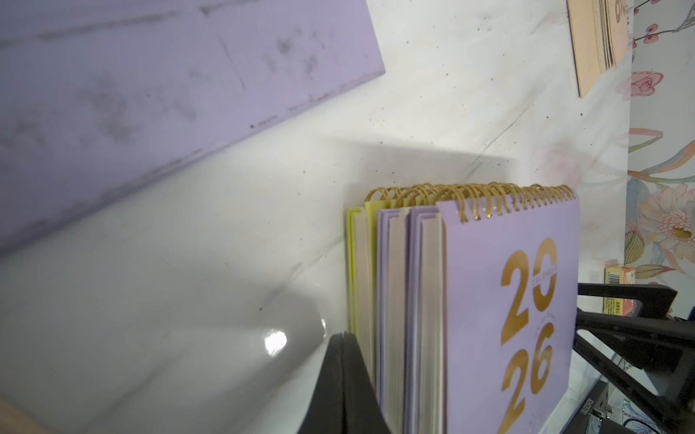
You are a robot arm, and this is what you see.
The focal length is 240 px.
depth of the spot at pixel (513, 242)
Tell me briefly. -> The camera sees the spot at pixel (513, 242) at a depth of 106 mm.
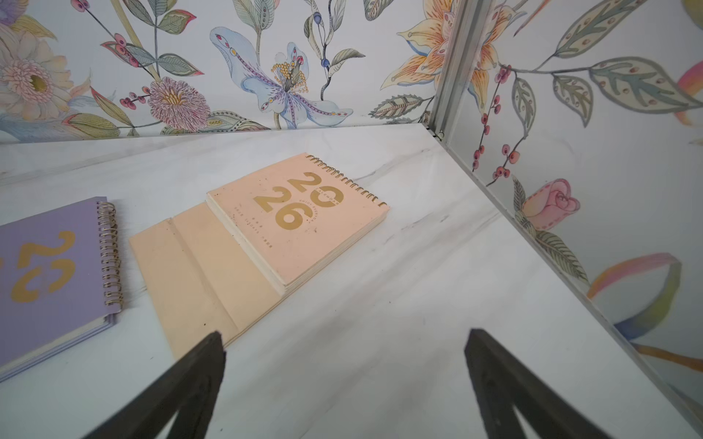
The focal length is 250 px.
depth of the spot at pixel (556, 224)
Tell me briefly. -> The camera sees the spot at pixel (556, 224) at a depth of 312 mm.
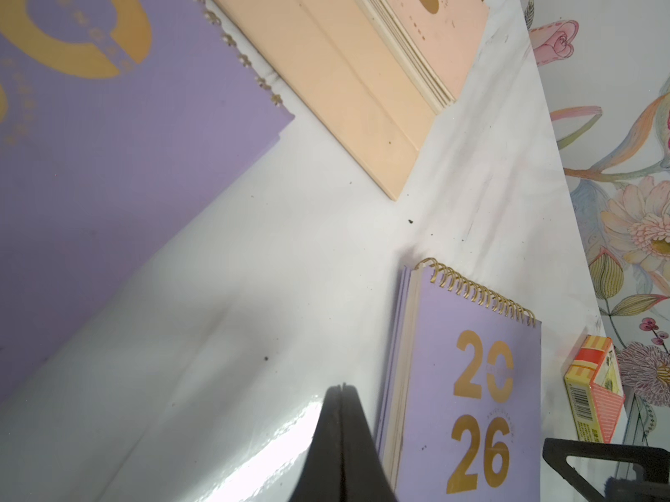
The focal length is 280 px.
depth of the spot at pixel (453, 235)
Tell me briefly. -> The camera sees the spot at pixel (453, 235) at a depth of 197 mm.
